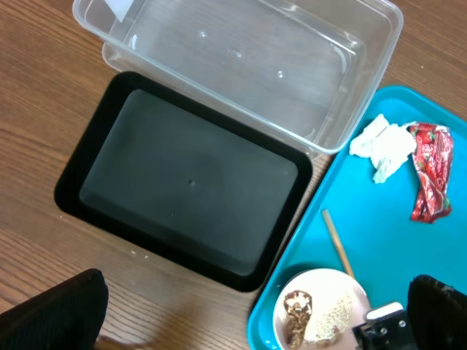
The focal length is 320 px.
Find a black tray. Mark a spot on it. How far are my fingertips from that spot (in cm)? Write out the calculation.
Where the fingertips would meet: at (255, 288), depth ≈ 9.5 cm
Black tray: at (181, 180), depth ≈ 41.3 cm
Forward = object depth - fingertip depth = 41.3 - 9.5 = 31.8 cm
Right of the fingertips ≈ -10.0 cm
Down from the fingertips ≈ -2.8 cm
Total distance = sqrt(forward^2 + right^2 + down^2) = sqrt(31.8^2 + (-10.0)^2 + (-2.8)^2) = 33.5 cm
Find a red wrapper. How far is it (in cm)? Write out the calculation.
Position in the image: (434, 139)
Opposite edges: (430, 124), (433, 220)
Span in pixels = sqrt((433 - 430)^2 + (220 - 124)^2) = 96 px
Physical span ≈ 13.0 cm
Depth = focal length * physical span / span in pixels = 320 * 13.0 / 96 = 43.3 cm
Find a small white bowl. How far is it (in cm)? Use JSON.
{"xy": [317, 281], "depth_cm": 40.0}
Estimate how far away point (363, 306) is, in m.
0.382
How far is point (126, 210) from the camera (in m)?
0.405
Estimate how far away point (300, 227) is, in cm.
41.3
